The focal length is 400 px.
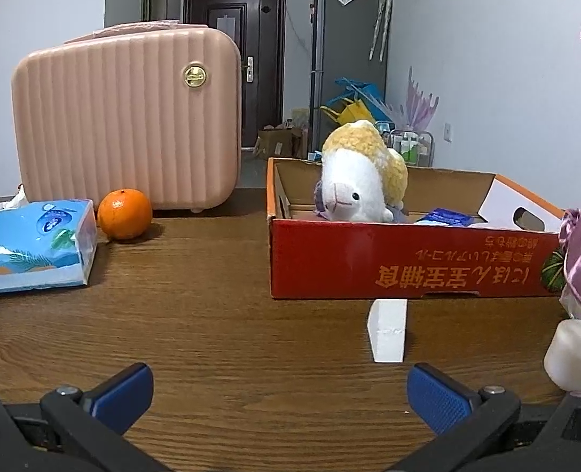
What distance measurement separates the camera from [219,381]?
9.28 inches

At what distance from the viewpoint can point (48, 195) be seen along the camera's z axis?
0.464 metres

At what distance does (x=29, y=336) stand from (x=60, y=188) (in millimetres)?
267

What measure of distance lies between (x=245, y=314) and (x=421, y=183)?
1.097 feet

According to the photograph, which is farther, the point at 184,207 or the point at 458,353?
the point at 184,207

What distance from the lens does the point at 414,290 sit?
1.079 feet

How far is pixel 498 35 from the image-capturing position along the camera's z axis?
1.269m

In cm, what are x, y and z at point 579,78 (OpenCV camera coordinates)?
(82.3, -47.1, 85.8)

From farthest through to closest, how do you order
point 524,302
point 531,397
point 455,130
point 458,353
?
point 455,130
point 524,302
point 458,353
point 531,397

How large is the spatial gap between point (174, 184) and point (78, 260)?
18.4 cm

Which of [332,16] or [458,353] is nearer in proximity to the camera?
[458,353]

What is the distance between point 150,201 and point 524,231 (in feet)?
1.381

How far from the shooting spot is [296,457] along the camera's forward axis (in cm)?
18.4

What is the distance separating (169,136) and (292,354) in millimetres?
311

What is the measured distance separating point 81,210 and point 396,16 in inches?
111.44

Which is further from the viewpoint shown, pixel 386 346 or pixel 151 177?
pixel 151 177

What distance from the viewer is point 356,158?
341mm

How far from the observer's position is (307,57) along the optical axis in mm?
4408

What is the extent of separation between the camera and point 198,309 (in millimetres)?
309

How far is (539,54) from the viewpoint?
1.037 metres

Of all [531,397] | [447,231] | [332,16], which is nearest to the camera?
[531,397]

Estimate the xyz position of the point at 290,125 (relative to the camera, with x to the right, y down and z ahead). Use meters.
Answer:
(0.000, -1.310, 4.603)

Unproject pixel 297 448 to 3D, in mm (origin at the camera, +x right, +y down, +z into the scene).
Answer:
(4, 112, 190)
